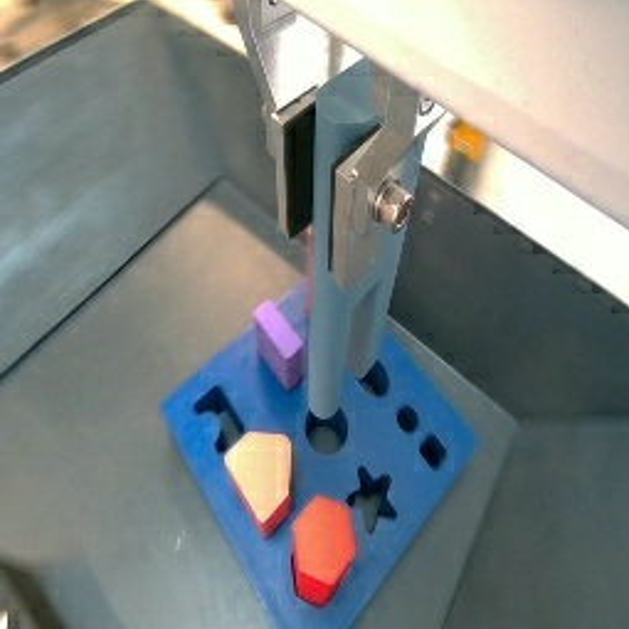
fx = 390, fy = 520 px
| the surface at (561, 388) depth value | 40.2 cm |
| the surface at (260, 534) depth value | 33.6 cm |
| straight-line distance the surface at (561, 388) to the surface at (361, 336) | 29.6 cm |
